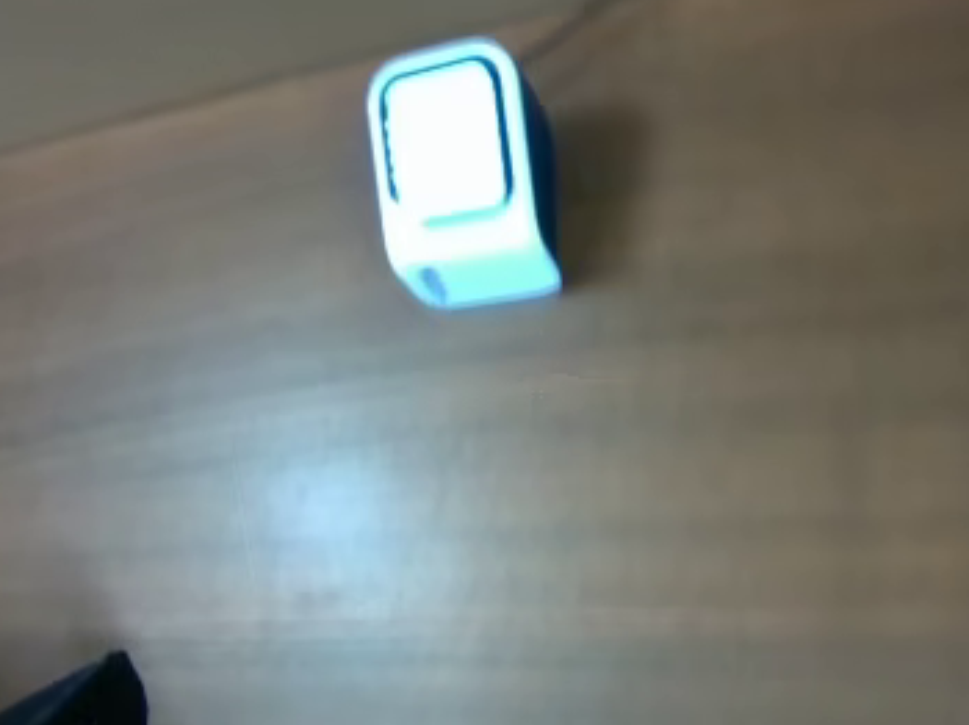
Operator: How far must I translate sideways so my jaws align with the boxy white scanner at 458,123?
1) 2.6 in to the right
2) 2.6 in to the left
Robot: 2)
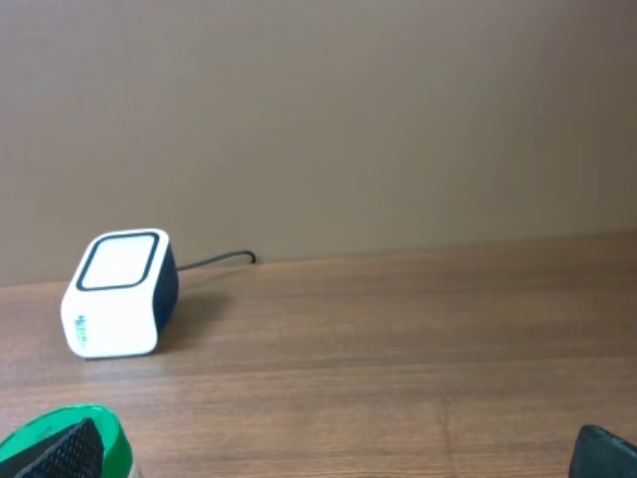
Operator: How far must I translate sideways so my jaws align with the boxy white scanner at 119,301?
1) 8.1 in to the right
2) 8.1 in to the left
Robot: 2)
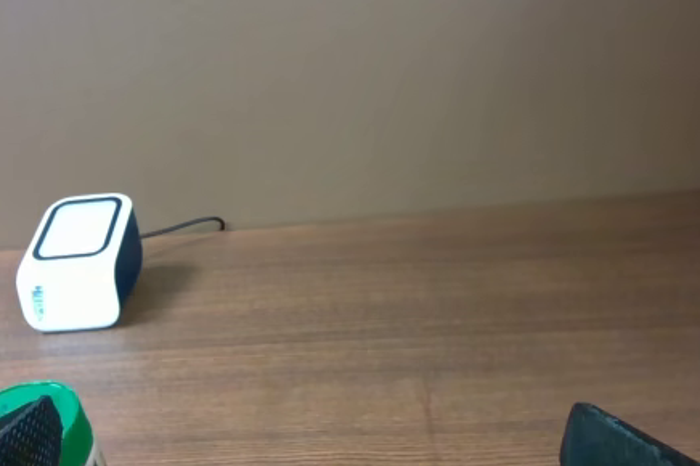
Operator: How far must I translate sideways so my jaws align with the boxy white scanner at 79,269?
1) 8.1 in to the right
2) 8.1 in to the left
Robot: 2)
